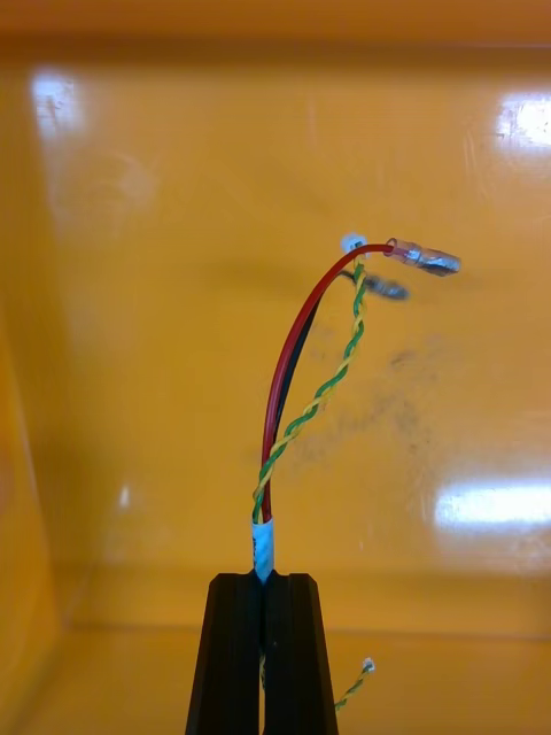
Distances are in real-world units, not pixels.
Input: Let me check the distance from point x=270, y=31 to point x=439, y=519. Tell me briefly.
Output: The Euclidean distance from point x=270, y=31 to point x=439, y=519 measures 21cm.
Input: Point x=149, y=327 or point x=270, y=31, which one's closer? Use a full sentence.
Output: In the comparison between point x=270, y=31 and point x=149, y=327, the closer to the camera is point x=270, y=31.
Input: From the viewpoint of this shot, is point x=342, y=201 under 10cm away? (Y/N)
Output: N
